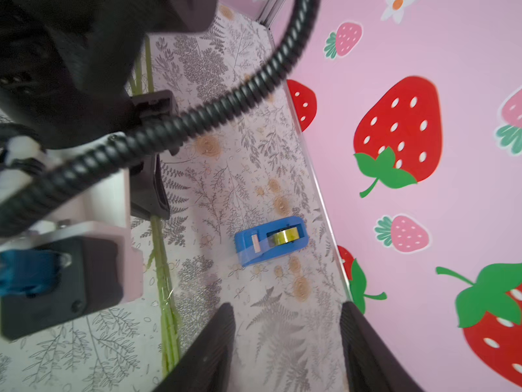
The gripper's remaining advance to be level with the blue tape dispenser is 21.9 centimetres.
To bring the tool in line with the blue tape dispenser, nudge it left.
